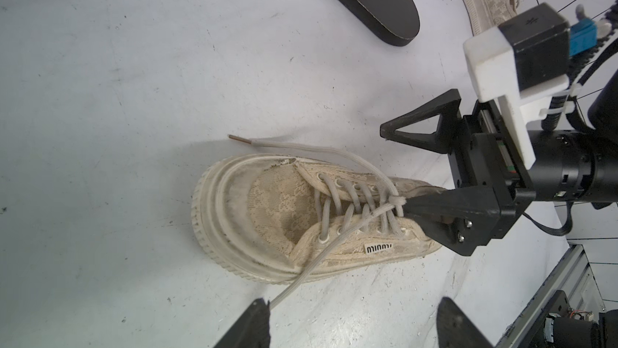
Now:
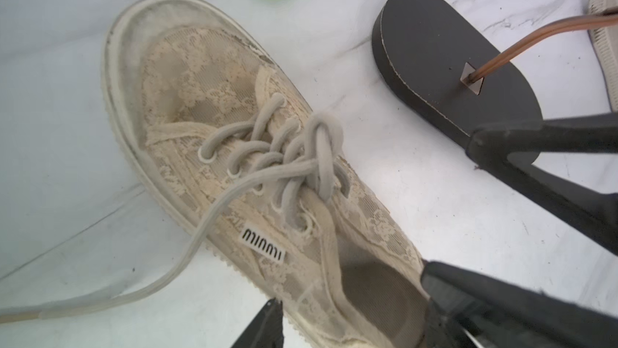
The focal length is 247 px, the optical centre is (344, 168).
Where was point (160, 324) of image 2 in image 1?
[151, 54]
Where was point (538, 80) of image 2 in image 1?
[420, 2]
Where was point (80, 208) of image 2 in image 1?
out of view
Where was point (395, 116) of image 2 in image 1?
out of view
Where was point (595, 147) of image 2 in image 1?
moved
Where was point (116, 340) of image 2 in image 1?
[120, 52]
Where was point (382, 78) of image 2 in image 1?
out of view
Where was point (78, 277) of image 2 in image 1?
[87, 7]
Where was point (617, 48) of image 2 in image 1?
out of view
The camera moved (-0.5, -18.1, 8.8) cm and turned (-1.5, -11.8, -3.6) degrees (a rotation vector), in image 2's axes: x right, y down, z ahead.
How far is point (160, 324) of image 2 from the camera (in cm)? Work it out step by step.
Same point in image 1: (151, 54)
Lens distortion: small, but non-square pixels can throw off triangulation
Depth: about 13.6 cm
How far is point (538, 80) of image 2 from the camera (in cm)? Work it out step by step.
Same point in image 1: (420, 2)
Lens distortion: small, but non-square pixels can throw off triangulation
Depth: about 32.7 cm
